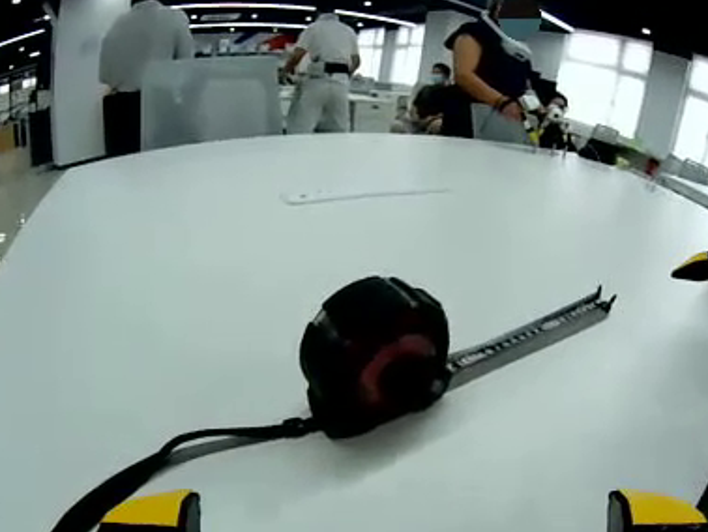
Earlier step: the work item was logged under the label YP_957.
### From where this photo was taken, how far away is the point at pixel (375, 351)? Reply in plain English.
The distance from the camera to the point at pixel (375, 351) comes out to 19.0 centimetres.

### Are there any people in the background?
Yes, several people can be seen in the background.

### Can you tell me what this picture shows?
A dark tape measure with its blade partly pulled out lies on a white table, with people in a bright office-like room behind it.

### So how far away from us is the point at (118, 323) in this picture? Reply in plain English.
The distance from the camera to the point at (118, 323) is 30.2 centimetres.

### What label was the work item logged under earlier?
YP_957

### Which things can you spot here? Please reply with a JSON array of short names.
["tape measure", "wrist strap", "white table", "thin white strip", "people", "windows", "ceiling lights", "yellow and black gripper tips"]

